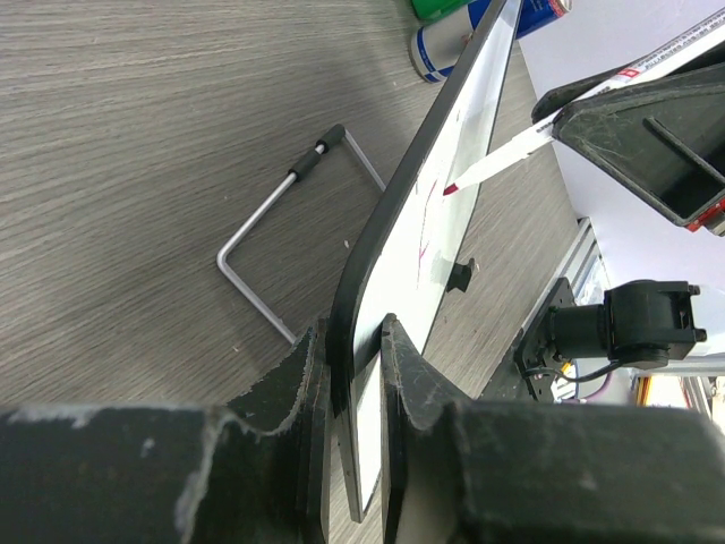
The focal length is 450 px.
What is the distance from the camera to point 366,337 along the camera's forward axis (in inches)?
5.03

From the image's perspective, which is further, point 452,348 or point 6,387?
point 452,348

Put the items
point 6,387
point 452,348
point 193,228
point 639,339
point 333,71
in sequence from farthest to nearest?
point 639,339, point 452,348, point 333,71, point 193,228, point 6,387

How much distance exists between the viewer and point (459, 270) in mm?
368

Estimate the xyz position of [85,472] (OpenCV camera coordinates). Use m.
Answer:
(-0.020, 0.014, 0.031)

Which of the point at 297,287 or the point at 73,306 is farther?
the point at 297,287

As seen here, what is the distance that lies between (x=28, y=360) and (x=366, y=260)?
15.3 cm

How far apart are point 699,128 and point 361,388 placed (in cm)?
17.4

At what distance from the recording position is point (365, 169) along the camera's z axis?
34.8cm

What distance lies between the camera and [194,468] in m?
0.032

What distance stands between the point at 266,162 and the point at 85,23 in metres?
0.112

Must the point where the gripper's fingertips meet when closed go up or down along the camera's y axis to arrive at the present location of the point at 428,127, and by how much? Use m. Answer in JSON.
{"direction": "up", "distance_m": 0.067}

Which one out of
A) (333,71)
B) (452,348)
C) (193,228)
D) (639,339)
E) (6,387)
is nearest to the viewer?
(6,387)

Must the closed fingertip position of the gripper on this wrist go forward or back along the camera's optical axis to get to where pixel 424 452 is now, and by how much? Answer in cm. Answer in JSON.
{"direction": "back", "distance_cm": 10.5}

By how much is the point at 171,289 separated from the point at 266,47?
0.585 feet

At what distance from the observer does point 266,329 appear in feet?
0.850

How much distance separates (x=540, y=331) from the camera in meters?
0.517

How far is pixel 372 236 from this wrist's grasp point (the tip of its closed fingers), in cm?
4.3

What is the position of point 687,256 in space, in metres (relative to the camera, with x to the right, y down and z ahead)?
(0.516, -0.028, 0.701)

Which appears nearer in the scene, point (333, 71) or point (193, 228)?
point (193, 228)

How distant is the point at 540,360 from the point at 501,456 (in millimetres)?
515

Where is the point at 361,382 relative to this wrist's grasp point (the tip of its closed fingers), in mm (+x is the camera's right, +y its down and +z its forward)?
(3, 14, -15)

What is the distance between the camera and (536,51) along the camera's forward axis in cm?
66.1

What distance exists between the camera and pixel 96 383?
192 millimetres

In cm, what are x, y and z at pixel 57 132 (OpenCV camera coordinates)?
(-13.7, -6.4, 19.7)

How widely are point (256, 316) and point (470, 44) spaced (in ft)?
0.576

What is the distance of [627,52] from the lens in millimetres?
605
